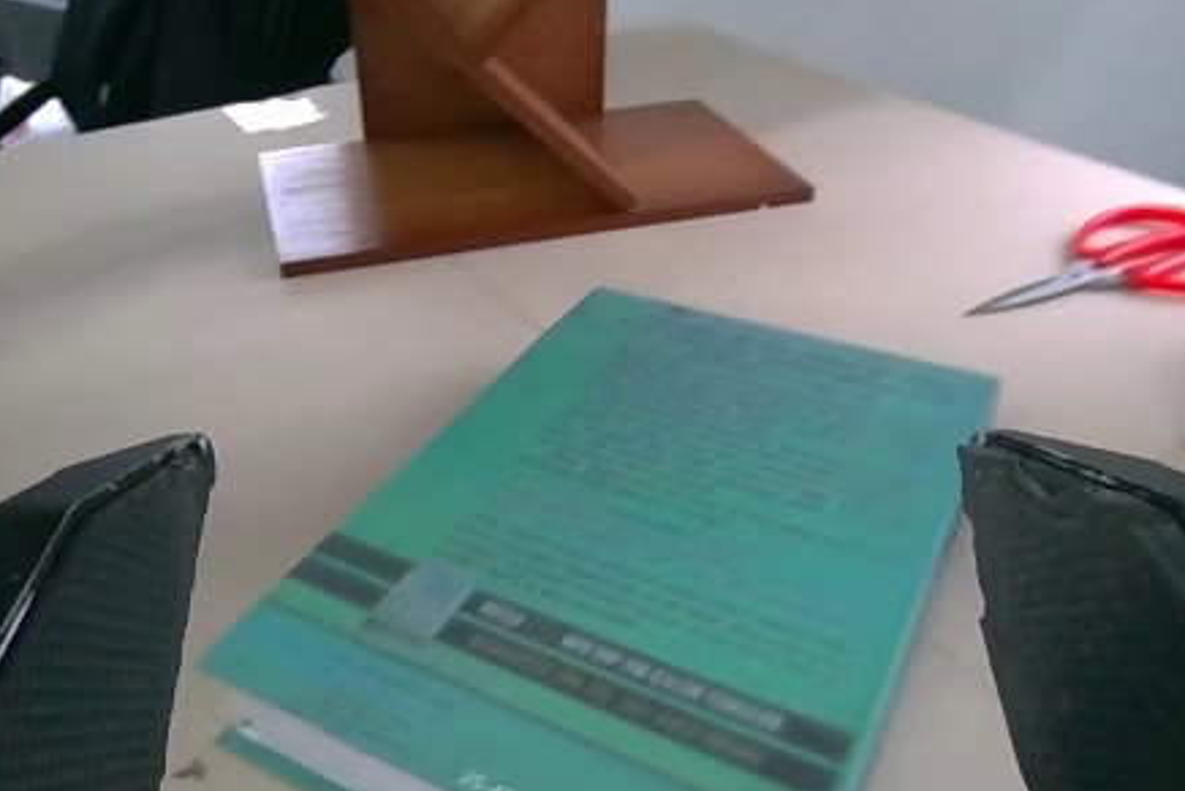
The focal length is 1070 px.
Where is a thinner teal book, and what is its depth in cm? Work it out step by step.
Pixel: (596, 648)
Edges: (351, 519), (886, 702)
Span in the image = sqrt((886 - 351)^2 + (702 - 519)^2) = 565 px
True span: about 14.9 cm
Distance from the camera = focal length * true span / span in the image = 1070 * 14.9 / 565 = 28.2 cm
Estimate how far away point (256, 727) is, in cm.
27.8
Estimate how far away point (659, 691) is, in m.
0.25
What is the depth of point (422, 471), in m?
0.33
